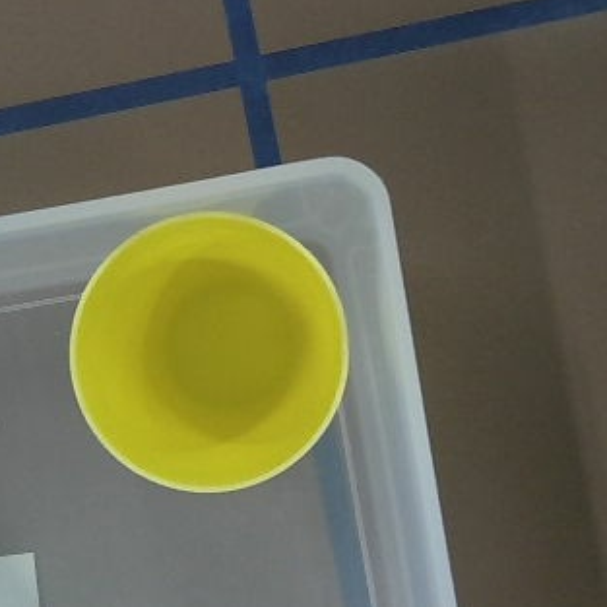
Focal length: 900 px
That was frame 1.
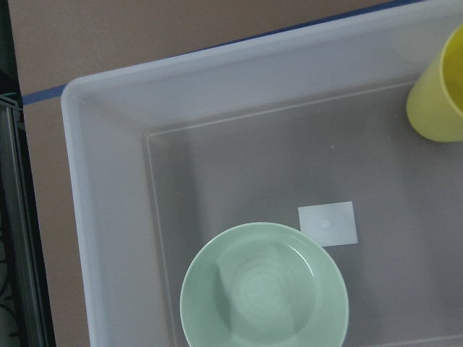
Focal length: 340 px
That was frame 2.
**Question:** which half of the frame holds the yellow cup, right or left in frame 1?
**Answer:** left

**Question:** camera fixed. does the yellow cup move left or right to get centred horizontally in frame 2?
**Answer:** left

